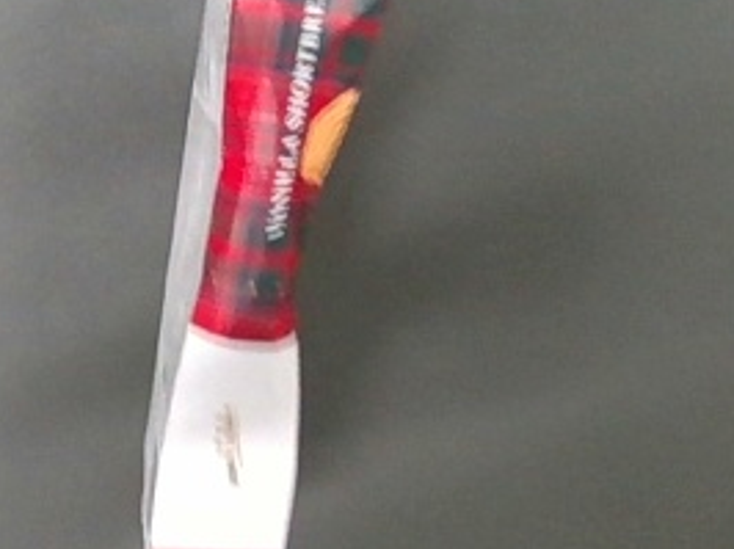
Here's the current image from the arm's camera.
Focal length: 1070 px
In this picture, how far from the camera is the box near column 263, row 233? Close to 28.4 centimeters.
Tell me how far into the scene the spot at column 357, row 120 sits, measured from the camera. About 37.9 centimeters.
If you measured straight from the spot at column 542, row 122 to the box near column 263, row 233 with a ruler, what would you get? Around 14.9 centimeters, point to point.
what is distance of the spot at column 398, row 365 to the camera Its depth is about 41.5 centimeters.
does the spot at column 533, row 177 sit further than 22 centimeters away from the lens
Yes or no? yes
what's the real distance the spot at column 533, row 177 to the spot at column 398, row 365 8.4 centimeters or so.
